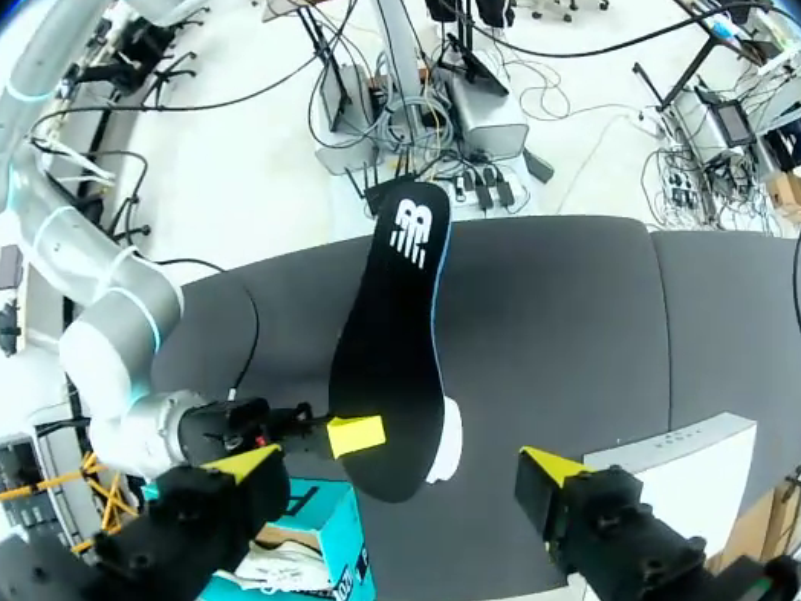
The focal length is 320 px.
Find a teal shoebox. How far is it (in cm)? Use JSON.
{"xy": [320, 519], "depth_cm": 39.1}
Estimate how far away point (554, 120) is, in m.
1.12
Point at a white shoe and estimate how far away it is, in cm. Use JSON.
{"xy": [292, 568], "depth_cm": 46.6}
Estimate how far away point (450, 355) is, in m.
0.48
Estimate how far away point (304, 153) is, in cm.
133.9
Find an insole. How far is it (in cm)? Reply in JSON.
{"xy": [384, 363], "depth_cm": 23.3}
